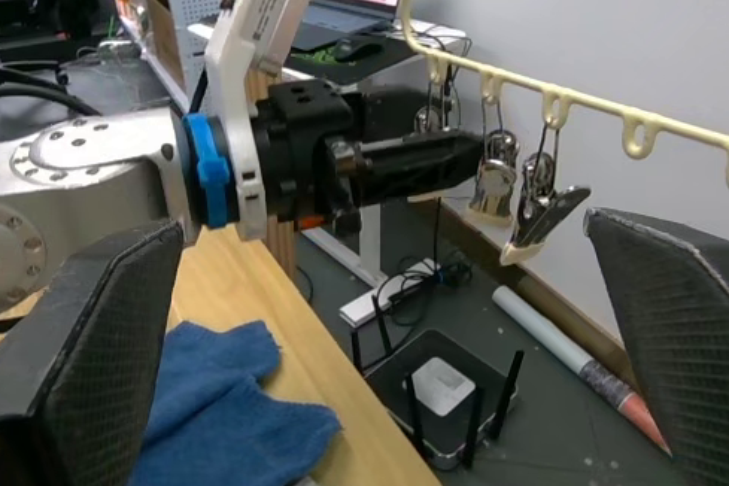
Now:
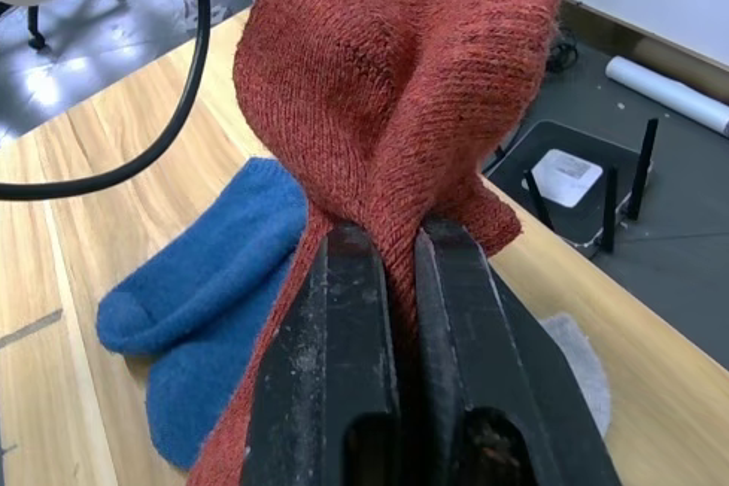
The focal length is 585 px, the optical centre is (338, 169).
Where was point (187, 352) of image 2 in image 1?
hidden
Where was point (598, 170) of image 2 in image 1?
[471, 386]
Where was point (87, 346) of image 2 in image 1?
out of view
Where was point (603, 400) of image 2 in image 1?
out of view
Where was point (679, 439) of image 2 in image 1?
out of view
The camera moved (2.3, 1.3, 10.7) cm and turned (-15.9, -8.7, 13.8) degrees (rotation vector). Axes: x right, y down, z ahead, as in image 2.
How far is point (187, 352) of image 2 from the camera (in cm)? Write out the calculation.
Same point in image 1: hidden, so can't triangulate
Depth ~ 28.8 cm
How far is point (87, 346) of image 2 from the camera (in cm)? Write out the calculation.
Same point in image 1: out of view, so can't triangulate
Depth ~ 33.0 cm
